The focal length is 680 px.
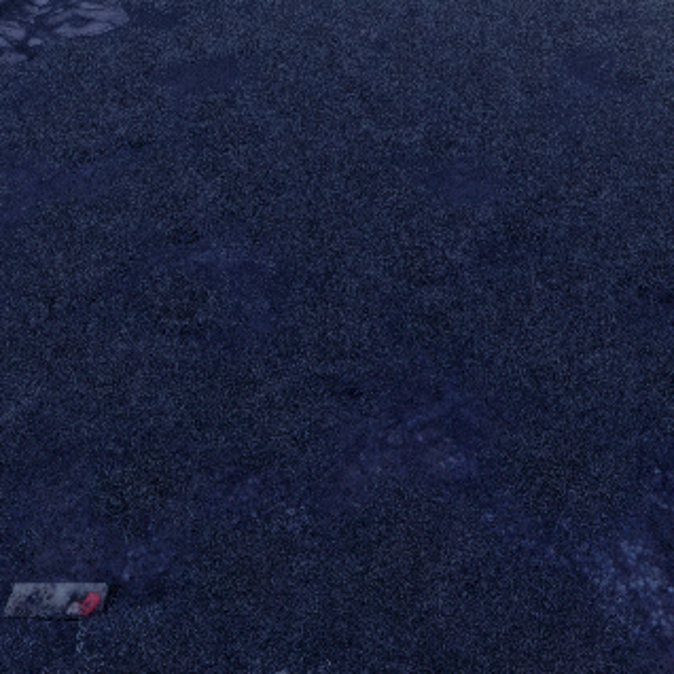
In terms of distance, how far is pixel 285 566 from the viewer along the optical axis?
449cm

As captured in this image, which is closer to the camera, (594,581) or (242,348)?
(594,581)

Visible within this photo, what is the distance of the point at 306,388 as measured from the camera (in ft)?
17.7

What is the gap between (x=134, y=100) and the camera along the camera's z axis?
29.9 ft

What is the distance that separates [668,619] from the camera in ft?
14.1

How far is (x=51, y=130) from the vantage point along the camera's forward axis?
8.86 metres

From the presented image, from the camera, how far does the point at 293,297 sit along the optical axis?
6223mm

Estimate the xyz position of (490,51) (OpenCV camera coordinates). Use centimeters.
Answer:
(238, -440, 981)

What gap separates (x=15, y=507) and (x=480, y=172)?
230 inches

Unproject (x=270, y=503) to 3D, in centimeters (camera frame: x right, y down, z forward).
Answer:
(-44, 116, 514)

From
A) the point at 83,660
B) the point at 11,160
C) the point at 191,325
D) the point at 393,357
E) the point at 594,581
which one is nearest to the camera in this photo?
the point at 83,660

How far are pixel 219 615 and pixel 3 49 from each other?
10.2 metres

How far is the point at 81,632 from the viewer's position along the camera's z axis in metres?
4.41

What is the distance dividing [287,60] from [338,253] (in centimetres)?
467

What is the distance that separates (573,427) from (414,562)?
5.13 ft

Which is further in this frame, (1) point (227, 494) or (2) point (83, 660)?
(1) point (227, 494)

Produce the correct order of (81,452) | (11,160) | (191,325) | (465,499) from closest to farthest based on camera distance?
(465,499) < (81,452) < (191,325) < (11,160)

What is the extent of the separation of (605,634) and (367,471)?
6.34 feet

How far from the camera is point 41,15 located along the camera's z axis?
12.2 metres

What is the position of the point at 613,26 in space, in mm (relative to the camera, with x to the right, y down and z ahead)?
(5002, -5605, 11196)

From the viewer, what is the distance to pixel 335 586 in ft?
14.1

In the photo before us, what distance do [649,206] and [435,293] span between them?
8.71ft

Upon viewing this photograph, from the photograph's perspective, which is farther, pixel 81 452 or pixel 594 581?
pixel 81 452
